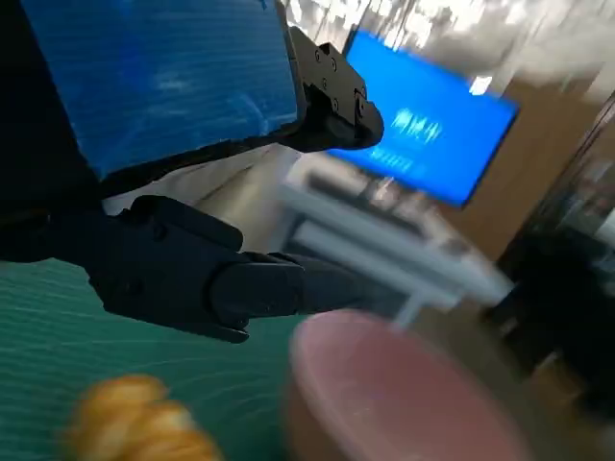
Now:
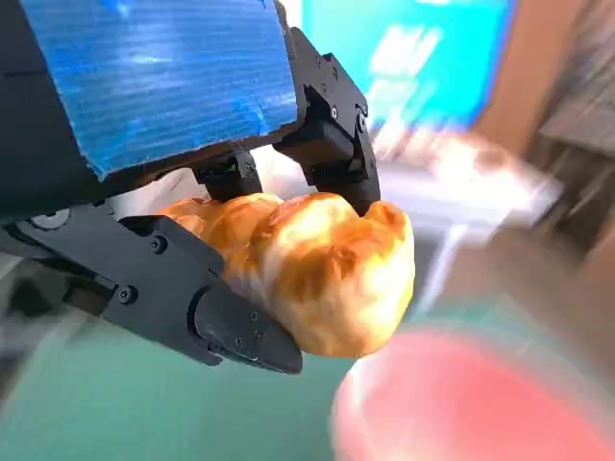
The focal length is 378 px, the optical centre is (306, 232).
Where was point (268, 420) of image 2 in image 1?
[215, 362]
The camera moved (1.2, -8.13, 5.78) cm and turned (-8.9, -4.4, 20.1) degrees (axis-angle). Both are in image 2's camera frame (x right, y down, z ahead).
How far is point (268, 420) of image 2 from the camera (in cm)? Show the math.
Same point in image 1: (215, 362)
Lens distortion: small
Without the rotation = (215, 362) rotated by (8.9, 4.4, -20.1) degrees = (285, 316)
Shift in y = 316 − 420 = -104 px
Pixels from centre = 316 − 232 = 84 px
Depth = (focal length × move down − pixels from centre × move ahead) / shift = (378 × (-8.13) − 84 × 5.78) / (-104) = (-3073.14 − 485.52) / (-104) = -3558.66 / (-104) = 34.2 cm
